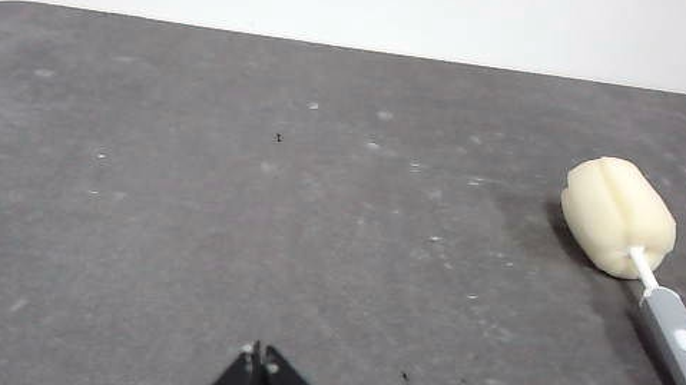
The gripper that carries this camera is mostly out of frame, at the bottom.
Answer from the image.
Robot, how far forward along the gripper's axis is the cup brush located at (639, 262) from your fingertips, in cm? 23.4
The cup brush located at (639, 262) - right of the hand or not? yes
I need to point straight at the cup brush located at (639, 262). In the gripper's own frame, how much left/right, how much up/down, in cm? right by 21.9, down by 7.4
